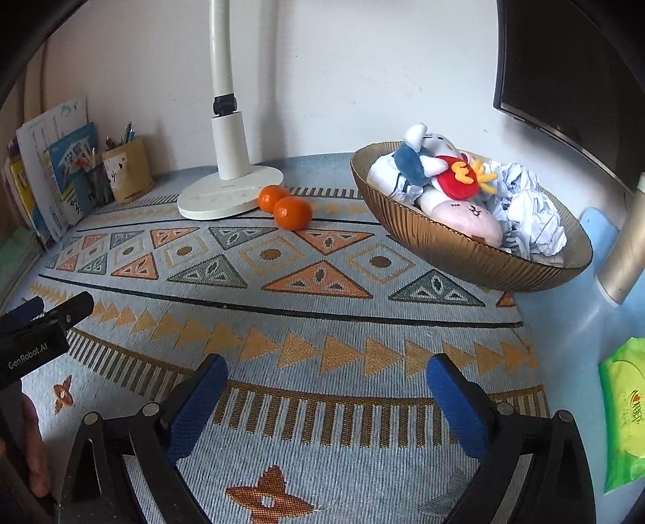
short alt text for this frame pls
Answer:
Gripper over a cluttered patterned tabletop
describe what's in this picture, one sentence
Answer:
A black two-jaw gripper faces a table with a geometric-patterned cloth, two small orange fruits by a white pole stand, and a bowl of plush toys and crumpled paper.
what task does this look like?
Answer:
Likely tabletop pick-and-place or tidying; jaws are open and empty
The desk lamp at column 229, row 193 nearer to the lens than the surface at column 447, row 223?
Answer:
no
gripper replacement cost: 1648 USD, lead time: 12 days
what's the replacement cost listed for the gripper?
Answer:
1648 USD
